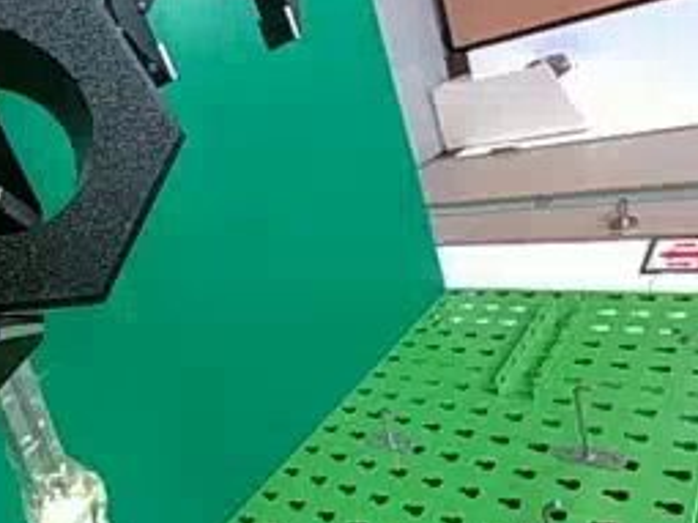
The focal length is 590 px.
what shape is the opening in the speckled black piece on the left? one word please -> round
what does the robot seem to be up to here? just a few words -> handling a large nut
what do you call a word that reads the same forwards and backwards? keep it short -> a palindrome
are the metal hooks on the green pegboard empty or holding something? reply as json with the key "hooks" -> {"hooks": "empty"}
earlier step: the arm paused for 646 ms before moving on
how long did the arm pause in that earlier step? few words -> 646 ms
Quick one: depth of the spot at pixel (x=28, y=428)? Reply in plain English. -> Roughly 283 mm from the viewpoint.
